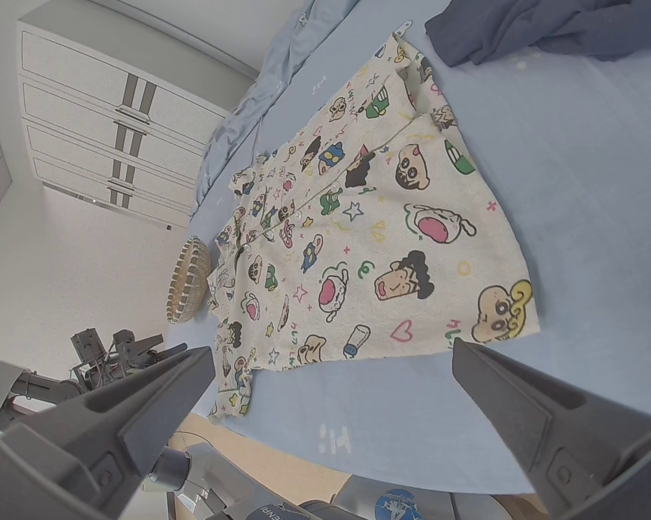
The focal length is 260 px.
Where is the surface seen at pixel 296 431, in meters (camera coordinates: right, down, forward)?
(-0.035, 0.208, 0.288)

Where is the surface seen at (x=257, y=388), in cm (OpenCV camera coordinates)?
(-10.4, 20.1, 38.1)

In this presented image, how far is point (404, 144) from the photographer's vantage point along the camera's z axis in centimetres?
25.1

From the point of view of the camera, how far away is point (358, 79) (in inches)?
14.39

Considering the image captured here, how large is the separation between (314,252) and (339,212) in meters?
0.06

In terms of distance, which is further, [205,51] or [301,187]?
[205,51]

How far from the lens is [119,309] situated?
2498mm

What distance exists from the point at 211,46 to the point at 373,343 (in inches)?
79.50

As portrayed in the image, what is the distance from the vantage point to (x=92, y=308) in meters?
2.35

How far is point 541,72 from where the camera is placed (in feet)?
0.48

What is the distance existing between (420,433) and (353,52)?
594mm

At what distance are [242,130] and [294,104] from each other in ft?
1.34

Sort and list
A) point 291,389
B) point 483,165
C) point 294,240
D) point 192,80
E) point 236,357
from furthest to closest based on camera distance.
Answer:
point 192,80 → point 236,357 → point 294,240 → point 291,389 → point 483,165

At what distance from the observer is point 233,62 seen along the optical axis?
142.2 centimetres

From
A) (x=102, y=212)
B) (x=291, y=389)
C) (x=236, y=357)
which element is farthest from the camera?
(x=102, y=212)

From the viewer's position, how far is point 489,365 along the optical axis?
0.07m

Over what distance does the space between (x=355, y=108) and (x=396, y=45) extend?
11.9 cm

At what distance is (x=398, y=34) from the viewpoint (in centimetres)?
31.6

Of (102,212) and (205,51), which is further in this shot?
(102,212)

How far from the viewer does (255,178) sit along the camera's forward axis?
22.93 inches

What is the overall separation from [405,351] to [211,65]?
77.16 inches

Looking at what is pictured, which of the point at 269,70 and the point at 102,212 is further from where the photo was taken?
the point at 102,212

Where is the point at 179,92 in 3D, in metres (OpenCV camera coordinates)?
(-0.842, -0.924, 1.162)
